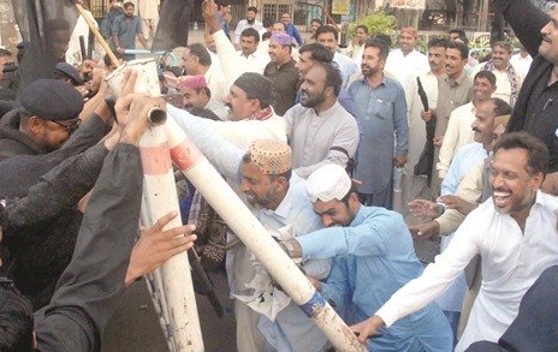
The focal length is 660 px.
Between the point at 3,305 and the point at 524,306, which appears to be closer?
the point at 3,305

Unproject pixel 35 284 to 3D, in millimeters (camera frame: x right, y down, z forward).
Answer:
(-918, 408, 2485)

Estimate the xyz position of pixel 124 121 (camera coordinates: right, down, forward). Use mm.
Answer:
(-415, -145, 1759)

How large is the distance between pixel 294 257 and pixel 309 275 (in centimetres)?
30

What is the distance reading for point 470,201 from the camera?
375cm

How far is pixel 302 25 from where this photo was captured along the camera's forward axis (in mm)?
22928

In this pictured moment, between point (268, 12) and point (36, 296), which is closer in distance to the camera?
point (36, 296)

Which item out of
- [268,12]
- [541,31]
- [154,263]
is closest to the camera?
[154,263]

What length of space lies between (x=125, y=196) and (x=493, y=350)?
1228 millimetres

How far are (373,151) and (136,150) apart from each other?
4.05m

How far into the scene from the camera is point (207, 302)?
192 inches

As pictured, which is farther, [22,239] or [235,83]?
[235,83]

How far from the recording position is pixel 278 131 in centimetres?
418

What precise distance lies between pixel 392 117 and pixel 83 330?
169 inches

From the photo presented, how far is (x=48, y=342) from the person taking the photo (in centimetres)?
162

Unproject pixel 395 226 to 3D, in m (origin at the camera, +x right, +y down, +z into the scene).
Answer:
(0.54, 0.23, 3.08)

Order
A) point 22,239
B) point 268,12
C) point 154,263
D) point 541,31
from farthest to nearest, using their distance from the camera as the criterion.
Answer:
1. point 268,12
2. point 541,31
3. point 22,239
4. point 154,263

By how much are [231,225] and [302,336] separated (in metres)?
1.45

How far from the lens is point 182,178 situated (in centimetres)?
407

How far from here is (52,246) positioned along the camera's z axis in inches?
96.8

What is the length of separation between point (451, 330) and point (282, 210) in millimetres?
1032

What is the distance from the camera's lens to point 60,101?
10.1 ft

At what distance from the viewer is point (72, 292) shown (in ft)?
5.78
